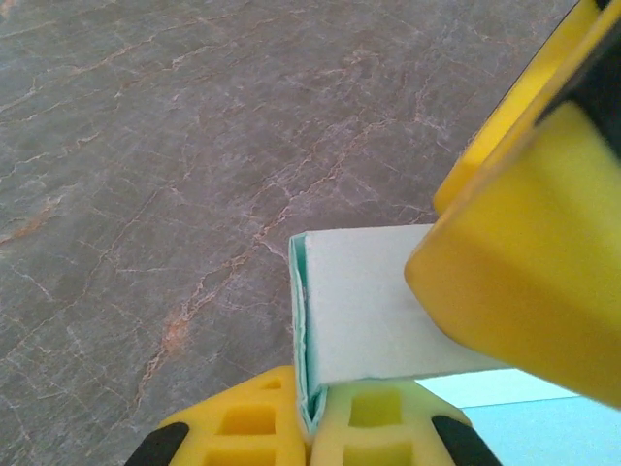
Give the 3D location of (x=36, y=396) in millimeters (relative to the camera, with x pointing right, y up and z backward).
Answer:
(-108, -65, -152)

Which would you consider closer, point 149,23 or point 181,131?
point 181,131

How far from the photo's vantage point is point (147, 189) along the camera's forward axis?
214 millimetres

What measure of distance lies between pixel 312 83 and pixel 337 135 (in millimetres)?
58

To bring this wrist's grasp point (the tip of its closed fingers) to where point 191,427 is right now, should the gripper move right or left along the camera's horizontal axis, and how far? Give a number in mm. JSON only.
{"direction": "left", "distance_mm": 20}

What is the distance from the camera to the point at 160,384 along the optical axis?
6.21 inches

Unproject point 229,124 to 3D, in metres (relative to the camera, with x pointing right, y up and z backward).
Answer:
(-0.050, 0.071, -0.249)

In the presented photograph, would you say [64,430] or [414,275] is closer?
[414,275]

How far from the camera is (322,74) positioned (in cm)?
28.7

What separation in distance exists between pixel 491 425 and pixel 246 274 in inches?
4.88

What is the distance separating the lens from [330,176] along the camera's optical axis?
0.754 feet

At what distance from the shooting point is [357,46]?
1.027 feet

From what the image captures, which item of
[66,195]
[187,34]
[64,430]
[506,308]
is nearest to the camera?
[506,308]

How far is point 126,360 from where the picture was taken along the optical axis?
0.162 meters

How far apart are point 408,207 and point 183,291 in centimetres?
13.1

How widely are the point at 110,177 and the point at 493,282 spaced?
220 mm

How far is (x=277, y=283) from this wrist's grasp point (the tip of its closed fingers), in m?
0.096

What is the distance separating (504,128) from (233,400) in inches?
3.64

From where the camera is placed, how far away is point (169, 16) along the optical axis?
0.317 m

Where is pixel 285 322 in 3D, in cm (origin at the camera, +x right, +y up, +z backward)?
(-0.9, -4.1, -17.7)

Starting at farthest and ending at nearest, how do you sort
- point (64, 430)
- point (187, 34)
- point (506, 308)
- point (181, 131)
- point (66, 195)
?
point (187, 34)
point (181, 131)
point (66, 195)
point (64, 430)
point (506, 308)

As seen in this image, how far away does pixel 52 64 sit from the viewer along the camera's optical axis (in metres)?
0.270

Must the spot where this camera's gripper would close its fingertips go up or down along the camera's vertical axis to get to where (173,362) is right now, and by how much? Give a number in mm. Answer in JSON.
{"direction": "down", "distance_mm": 21}

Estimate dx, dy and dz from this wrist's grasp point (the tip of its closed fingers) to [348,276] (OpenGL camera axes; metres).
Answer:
(0.008, 0.026, 0.013)

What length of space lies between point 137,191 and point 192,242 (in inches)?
1.89

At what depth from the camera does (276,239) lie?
0.663 feet

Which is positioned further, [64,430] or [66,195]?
[66,195]
